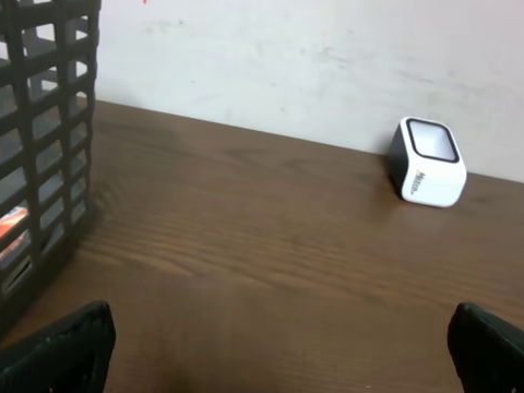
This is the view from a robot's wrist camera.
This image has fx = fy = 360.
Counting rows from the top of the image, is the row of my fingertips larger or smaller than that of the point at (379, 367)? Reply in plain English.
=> The row number is smaller for the fingertips.
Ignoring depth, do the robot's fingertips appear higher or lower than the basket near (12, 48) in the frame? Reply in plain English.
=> The robot's fingertips are lower in the frame.
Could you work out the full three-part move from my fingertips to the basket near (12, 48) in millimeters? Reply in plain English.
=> Roughly 125 mm left, 62 mm up and 108 mm forward.
